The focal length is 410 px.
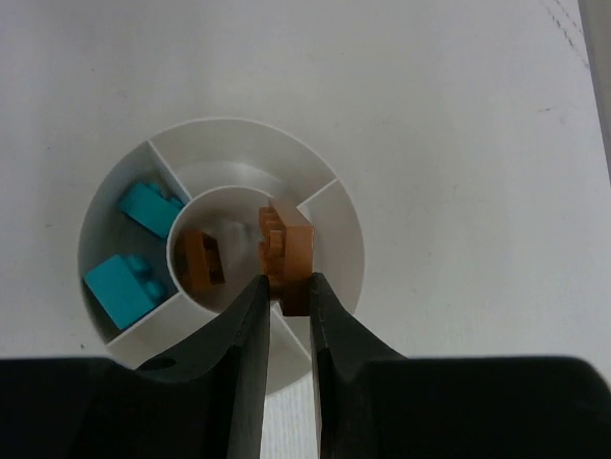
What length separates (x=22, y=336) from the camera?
0.266m

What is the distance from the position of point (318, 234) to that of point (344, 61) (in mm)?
176

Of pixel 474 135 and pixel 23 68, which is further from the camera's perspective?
pixel 474 135

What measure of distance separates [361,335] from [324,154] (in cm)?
25.7

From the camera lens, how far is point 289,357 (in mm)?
224

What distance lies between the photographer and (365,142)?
0.343 m

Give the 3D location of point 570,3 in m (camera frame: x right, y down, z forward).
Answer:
(0.276, -0.234, 0.422)

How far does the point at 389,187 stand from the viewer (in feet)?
1.128

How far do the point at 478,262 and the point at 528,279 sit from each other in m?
0.054

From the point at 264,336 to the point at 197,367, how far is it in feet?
0.143

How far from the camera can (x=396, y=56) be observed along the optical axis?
360 mm

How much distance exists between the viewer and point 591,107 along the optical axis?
16.22 inches

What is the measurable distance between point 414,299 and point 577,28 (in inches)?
13.27

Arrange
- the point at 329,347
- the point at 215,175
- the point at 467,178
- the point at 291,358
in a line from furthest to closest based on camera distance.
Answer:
the point at 467,178, the point at 215,175, the point at 291,358, the point at 329,347

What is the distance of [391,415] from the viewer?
0.031 metres

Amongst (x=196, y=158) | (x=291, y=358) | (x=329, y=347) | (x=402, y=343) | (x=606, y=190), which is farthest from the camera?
(x=606, y=190)

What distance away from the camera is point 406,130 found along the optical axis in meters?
0.354

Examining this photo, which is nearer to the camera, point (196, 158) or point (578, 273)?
point (196, 158)

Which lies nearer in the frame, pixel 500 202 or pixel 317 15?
pixel 317 15

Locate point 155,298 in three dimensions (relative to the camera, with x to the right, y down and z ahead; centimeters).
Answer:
(-7.5, 3.4, 20.5)

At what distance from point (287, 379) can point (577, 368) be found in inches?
7.60

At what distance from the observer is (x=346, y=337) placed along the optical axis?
3.43 inches

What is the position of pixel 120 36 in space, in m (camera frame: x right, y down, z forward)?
(-0.138, -0.143, 0.303)
